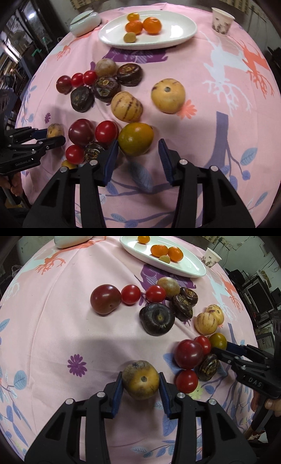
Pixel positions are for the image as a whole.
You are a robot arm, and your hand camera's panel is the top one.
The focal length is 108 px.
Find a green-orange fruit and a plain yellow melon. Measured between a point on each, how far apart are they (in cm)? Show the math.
Green-orange fruit: at (135, 138), depth ≈ 11.0 cm
Plain yellow melon: at (167, 95), depth ≈ 12.5 cm
Difference in the image plane ≈ 6.1 cm
Depth difference = 12.5 - 11.0 = 1.5 cm
Straight-line distance = √(difference in the image plane² + depth difference²) = √(6.1² + 1.5²) = 6.3 cm
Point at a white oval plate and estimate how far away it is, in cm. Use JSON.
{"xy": [175, 26], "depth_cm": 21.2}
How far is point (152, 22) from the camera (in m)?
0.176
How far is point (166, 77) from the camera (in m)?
0.165
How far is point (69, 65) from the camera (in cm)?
23.2
